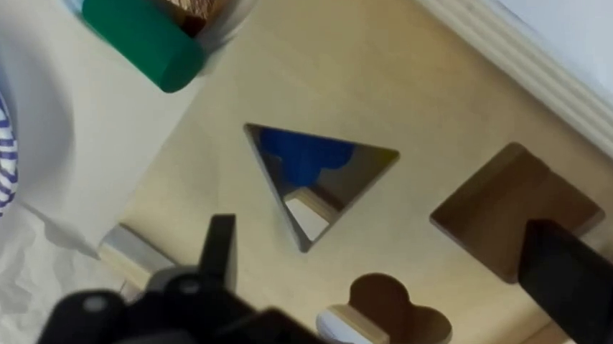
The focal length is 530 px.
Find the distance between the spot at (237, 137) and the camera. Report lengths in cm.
15.9
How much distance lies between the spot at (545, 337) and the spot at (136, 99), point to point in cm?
24.4
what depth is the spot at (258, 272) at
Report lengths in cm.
17.8
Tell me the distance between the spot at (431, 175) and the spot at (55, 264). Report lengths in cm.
31.1
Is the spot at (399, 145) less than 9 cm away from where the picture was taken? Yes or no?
no
